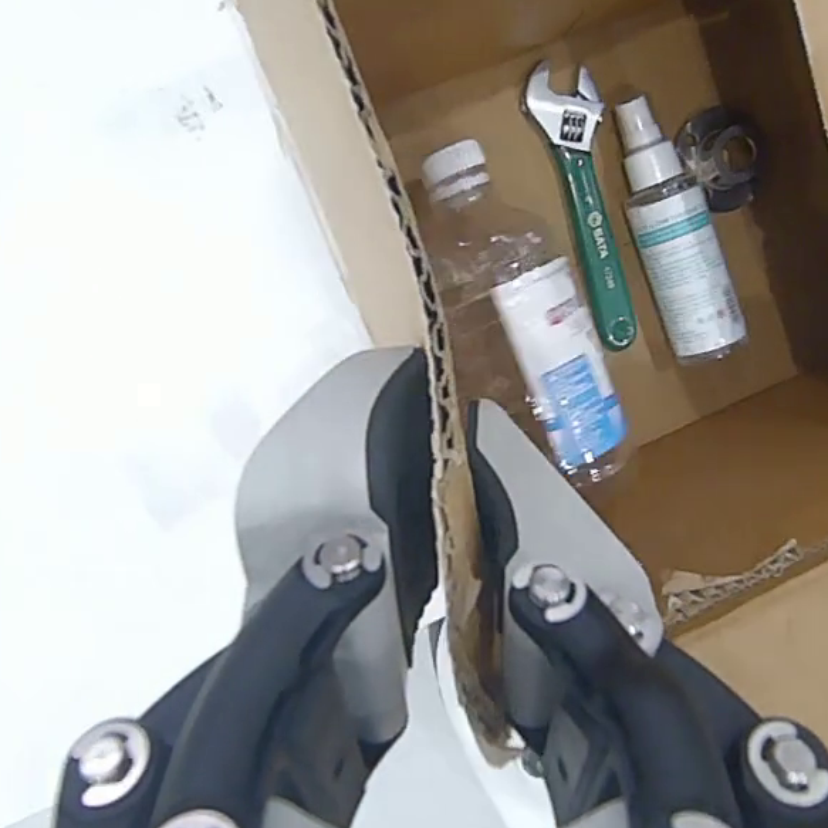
the spray bottle breadth: 3.9 cm
the spray bottle end-to-end length: 13.4 cm
the green wrench depth from viewpoint: 33.4 cm
the spray bottle observed depth: 33.0 cm
